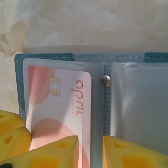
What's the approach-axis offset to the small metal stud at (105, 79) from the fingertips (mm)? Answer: 17
